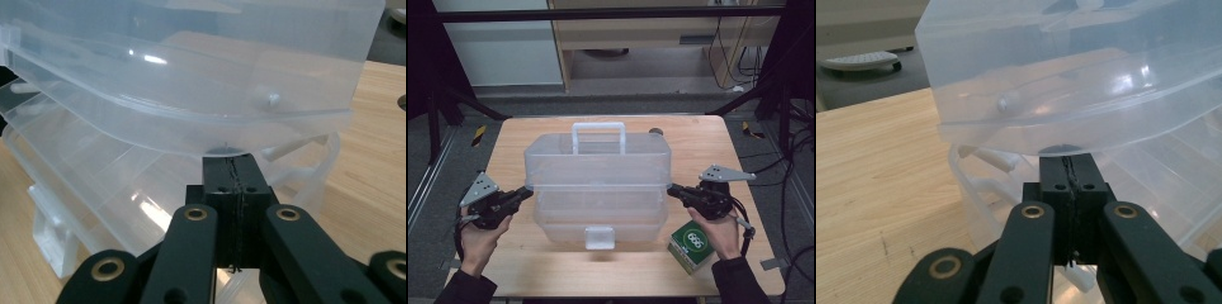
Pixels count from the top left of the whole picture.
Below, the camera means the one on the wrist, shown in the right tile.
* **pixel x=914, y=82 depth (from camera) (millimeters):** 1712
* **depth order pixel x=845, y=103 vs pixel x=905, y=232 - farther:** pixel x=845, y=103
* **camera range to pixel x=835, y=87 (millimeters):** 1623
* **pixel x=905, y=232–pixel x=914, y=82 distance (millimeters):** 1604
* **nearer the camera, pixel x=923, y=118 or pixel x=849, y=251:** pixel x=849, y=251
